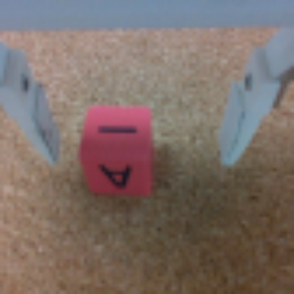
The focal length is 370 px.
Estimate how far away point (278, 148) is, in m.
0.221
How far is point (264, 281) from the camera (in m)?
0.174
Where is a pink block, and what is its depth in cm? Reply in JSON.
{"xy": [117, 155], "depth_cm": 17.9}
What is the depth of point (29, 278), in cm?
18.0
